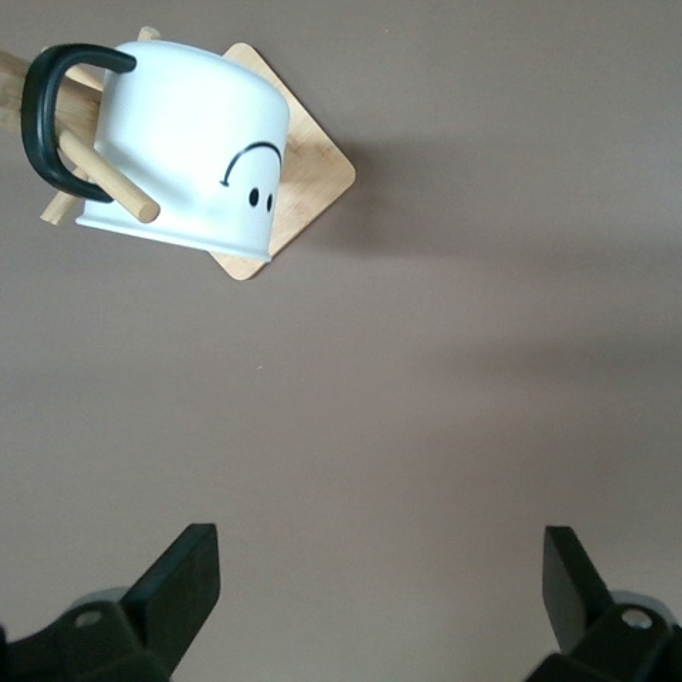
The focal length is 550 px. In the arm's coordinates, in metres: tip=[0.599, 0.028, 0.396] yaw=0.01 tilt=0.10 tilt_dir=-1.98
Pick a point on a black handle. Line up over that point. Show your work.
Black handle: pixel (47, 70)
Where the gripper would land: (422, 337)
Offset right in the picture ≈ -0.137 m
Offset up in the picture ≈ 0.164 m
Picture right, in the arm's axes = (cos(yaw), sin(yaw)) = (cos(0.01), sin(0.01)) = (1.000, 0.010)
Picture up, in the arm's axes = (-sin(yaw), cos(yaw)) = (-0.010, 1.000)
Move = offset right * picture right + offset up * picture up = -0.137 * (1.000, 0.010) + 0.164 * (-0.010, 1.000) = (-0.139, 0.163) m
Goal = tip + move = (0.599, 0.028) + (-0.139, 0.163) = (0.460, 0.191) m
Distance to move = sqrt((-0.139)^2 + 0.163^2) = 0.214 m
Lined up before the move (within 0.02 m)? 0.214 >= 0.02, so no
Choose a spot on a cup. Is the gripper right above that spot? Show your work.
Cup: pixel (192, 124)
Where the gripper would land: (422, 337)
Offset right in the picture ≈ -0.096 m
Offset up in the picture ≈ 0.150 m
Picture right, in the arm's axes = (cos(yaw), sin(yaw)) = (cos(0.01), sin(0.01)) = (1.000, 0.010)
Picture up, in the arm's axes = (-sin(yaw), cos(yaw)) = (-0.010, 1.000)
Move = offset right * picture right + offset up * picture up = -0.096 * (1.000, 0.010) + 0.150 * (-0.010, 1.000) = (-0.098, 0.149) m
Goal = tip + move = (0.599, 0.028) + (-0.098, 0.149) = (0.501, 0.177) m
Distance to move = sqrt((-0.098)^2 + 0.149^2) = 0.178 m
Lined up (within 0.02 m)? 0.178 >= 0.02, so no
